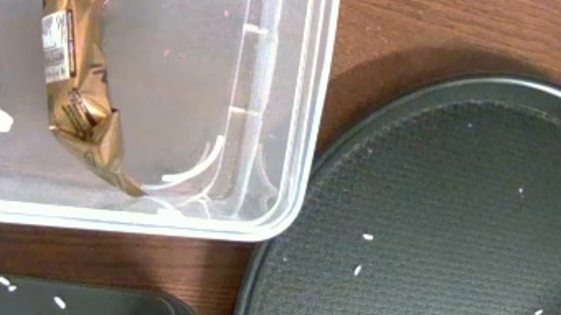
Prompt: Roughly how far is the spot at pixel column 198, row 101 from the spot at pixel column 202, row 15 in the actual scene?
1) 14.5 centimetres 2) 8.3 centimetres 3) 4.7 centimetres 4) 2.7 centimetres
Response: 3

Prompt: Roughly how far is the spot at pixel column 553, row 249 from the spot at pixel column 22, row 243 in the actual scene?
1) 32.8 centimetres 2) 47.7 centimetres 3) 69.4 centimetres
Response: 1

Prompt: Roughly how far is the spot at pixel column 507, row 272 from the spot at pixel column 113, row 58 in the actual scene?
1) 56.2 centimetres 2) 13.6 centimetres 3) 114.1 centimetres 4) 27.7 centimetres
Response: 4

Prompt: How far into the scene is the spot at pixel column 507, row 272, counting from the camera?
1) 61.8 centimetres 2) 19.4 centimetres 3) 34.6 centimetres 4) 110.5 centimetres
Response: 3

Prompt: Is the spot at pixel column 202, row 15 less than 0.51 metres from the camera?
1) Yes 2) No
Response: 1

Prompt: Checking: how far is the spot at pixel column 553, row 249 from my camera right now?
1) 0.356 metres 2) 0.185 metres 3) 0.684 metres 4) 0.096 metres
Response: 1

